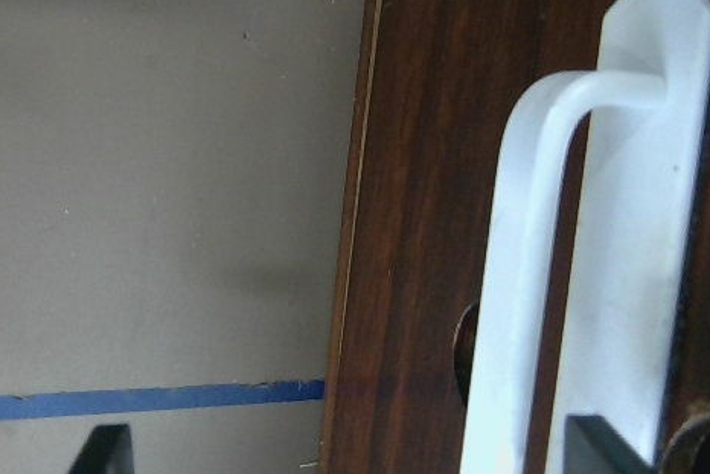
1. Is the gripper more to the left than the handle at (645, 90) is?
Yes.
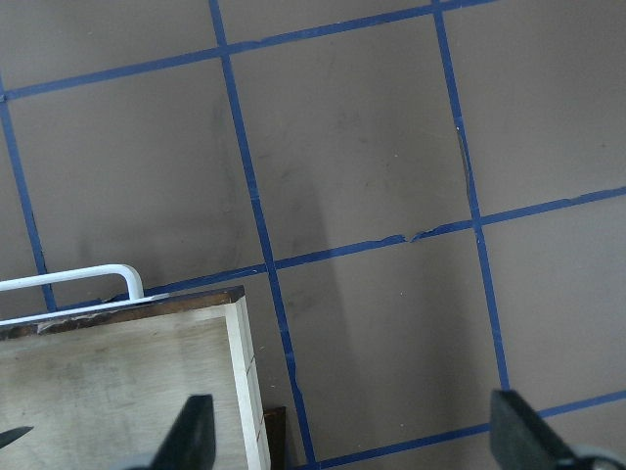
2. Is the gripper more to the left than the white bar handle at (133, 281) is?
No.
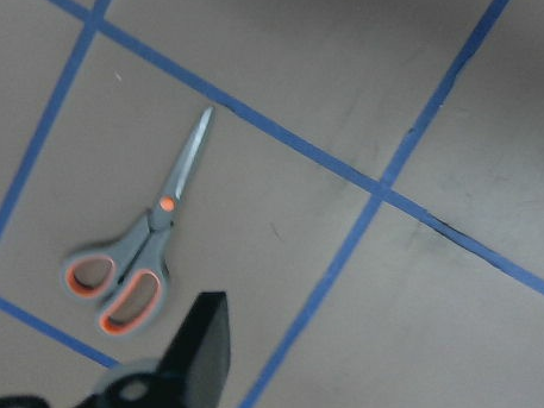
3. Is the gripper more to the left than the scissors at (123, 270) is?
No.
